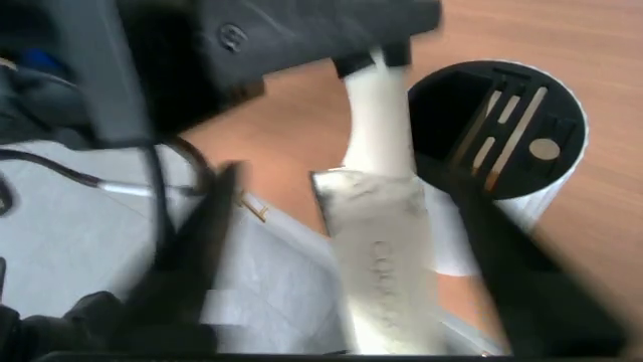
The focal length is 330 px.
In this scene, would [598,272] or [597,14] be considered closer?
[598,272]

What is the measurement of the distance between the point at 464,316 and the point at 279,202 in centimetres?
30.9

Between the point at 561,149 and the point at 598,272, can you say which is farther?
the point at 598,272

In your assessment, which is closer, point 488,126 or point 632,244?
point 488,126

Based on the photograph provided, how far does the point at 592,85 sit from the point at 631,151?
0.12m

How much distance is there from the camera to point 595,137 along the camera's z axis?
17.63 inches

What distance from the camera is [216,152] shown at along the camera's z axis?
649 mm

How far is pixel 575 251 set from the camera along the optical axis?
0.38m

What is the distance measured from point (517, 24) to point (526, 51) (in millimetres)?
79

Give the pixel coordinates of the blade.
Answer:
(382, 272)

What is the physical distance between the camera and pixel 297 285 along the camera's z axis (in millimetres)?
1317

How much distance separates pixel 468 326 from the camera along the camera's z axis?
1.226ft

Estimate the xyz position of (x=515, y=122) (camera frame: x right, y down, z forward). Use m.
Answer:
(0.158, -0.048, 0.261)

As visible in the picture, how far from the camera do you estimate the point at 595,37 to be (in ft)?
1.76

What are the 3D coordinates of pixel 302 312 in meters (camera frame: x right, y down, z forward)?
(-0.067, 0.501, 1.252)

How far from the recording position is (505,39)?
1.947ft

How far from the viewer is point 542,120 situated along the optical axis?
0.829ft

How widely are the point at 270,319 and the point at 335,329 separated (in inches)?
10.46
